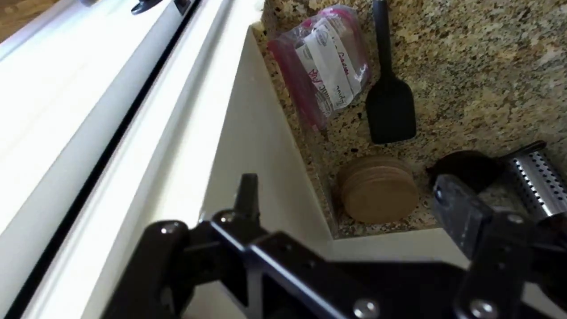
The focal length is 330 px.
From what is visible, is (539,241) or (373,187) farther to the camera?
(373,187)

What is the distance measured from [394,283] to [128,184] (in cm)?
26.1

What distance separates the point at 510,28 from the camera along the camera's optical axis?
1.846 ft

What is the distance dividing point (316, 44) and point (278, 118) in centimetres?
13.0

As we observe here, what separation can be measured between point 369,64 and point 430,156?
0.322 m

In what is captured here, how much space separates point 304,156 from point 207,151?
37.3 centimetres

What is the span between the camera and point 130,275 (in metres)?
0.087

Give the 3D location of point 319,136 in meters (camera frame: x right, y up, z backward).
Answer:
(0.083, 0.052, -0.757)

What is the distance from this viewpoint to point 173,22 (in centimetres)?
54.0

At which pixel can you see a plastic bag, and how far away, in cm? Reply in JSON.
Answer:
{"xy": [329, 65], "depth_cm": 53.8}

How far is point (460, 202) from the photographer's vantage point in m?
0.136

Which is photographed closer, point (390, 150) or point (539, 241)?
point (539, 241)

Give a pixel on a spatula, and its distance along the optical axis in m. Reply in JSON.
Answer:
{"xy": [391, 110], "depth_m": 0.681}

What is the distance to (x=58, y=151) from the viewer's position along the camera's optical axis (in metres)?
0.309

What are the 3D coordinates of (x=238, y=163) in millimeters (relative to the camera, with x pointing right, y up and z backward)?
(-47, -4, -346)

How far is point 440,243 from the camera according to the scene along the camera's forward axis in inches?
32.49

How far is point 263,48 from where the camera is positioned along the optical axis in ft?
1.634

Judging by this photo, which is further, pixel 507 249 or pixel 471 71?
pixel 471 71

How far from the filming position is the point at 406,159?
80.4 cm
